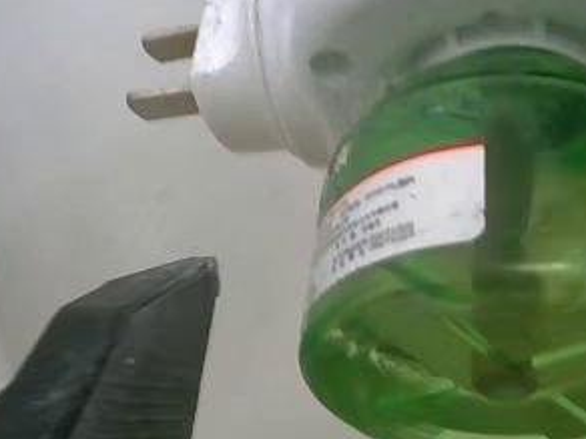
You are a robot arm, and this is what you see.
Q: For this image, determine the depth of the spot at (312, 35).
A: approximately 9.9 centimeters
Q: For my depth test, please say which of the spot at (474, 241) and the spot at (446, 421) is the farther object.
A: the spot at (446, 421)
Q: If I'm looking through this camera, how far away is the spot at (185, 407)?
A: approximately 9.0 centimeters
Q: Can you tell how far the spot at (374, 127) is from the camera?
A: approximately 9.2 centimeters
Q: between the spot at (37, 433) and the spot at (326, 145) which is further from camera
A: the spot at (326, 145)
